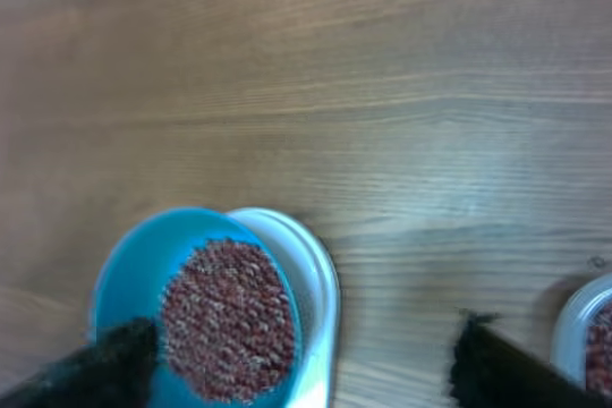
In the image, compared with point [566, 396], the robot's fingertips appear higher.
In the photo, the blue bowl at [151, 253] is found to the left of the gripper.
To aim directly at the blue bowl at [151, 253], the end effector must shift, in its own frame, down.
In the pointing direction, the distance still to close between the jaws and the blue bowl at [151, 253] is 17 cm.
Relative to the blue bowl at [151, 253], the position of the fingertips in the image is lower.
